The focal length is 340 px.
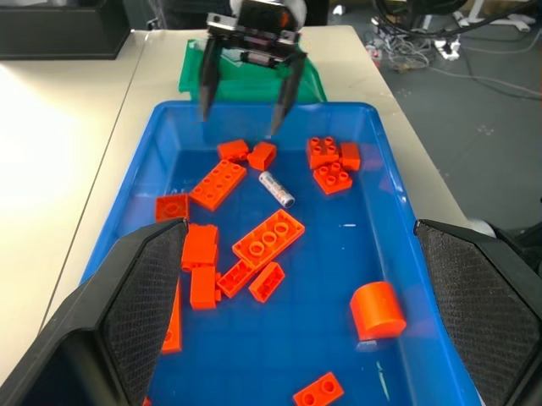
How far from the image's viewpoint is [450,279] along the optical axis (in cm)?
8.3

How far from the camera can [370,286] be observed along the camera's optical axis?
0.240m

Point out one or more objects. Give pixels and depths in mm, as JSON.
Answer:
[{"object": "battery", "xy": [276, 188], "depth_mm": 323}]

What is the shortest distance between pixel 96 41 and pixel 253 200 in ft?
1.356

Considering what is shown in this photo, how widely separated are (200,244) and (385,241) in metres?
0.156

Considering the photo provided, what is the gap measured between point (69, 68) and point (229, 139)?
34.3 centimetres

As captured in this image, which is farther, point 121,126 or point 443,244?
point 121,126

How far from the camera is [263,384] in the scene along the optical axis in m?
0.226

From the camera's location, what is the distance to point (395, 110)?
461mm

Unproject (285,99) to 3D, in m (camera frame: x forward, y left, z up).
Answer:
(0.304, -0.013, 0.099)

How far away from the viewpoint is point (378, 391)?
0.223 metres

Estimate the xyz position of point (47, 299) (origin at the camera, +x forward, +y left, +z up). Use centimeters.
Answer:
(26.6, 18.3, -7.6)

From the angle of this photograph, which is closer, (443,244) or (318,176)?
(443,244)

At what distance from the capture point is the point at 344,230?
307 mm

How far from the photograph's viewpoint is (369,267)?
0.925 ft

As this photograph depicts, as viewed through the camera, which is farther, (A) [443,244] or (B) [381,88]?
(B) [381,88]

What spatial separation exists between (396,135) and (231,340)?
31.6 centimetres

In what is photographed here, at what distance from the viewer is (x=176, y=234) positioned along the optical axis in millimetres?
94
